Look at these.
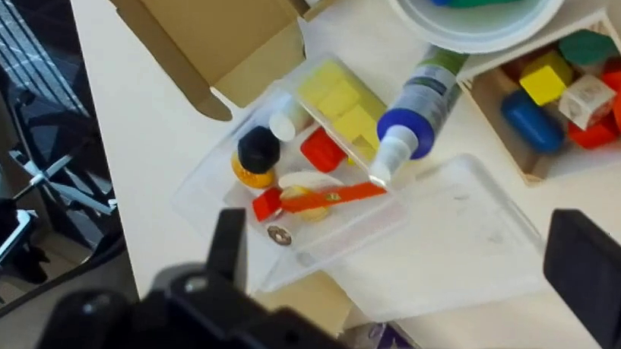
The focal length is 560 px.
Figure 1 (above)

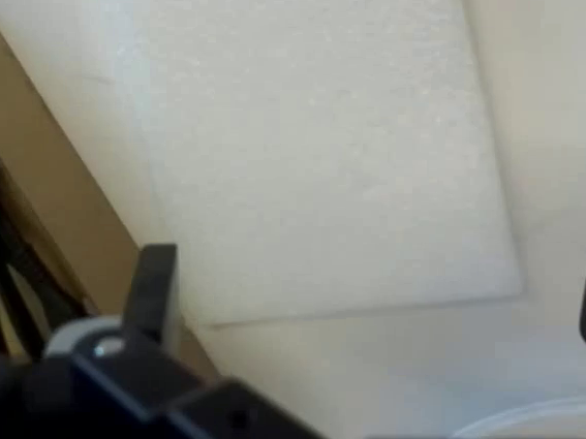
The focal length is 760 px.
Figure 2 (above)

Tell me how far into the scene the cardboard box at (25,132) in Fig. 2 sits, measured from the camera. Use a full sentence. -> The distance between the lens and the cardboard box at (25,132) in Fig. 2 is 0.273 meters.
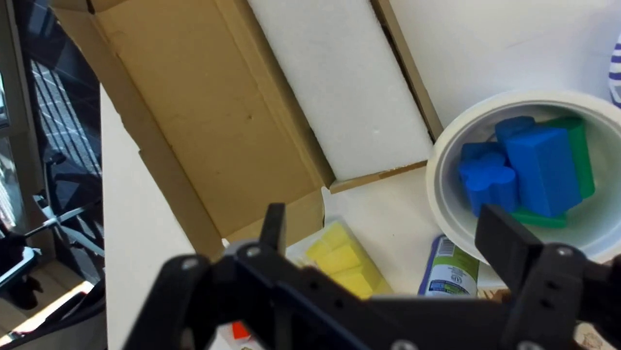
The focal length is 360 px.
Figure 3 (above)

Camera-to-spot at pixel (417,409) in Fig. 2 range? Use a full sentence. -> The distance from the camera to the spot at pixel (417,409) in Fig. 2 comes out to 0.268 meters.
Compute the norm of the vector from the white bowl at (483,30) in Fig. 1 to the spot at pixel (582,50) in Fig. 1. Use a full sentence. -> The actual distance between the white bowl at (483,30) in Fig. 1 and the spot at pixel (582,50) in Fig. 1 is close to 0.081 meters.
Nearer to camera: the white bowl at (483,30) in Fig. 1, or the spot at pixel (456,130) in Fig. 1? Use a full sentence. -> In the comparison between the white bowl at (483,30) in Fig. 1 and the spot at pixel (456,130) in Fig. 1, the closer to the camera is the white bowl at (483,30) in Fig. 1.
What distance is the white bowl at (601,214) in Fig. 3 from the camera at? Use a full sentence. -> Along the camera's viewing axis, the white bowl at (601,214) in Fig. 3 is 0.283 meters out.
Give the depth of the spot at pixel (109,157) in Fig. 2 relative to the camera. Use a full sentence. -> The z-distance from the camera to the spot at pixel (109,157) in Fig. 2 is 0.286 meters.
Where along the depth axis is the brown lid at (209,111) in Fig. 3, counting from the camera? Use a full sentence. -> From where the picture was taken, the brown lid at (209,111) in Fig. 3 is about 0.356 meters away.
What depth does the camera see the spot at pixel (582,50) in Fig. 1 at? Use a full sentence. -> The camera sees the spot at pixel (582,50) in Fig. 1 at a depth of 0.471 meters.
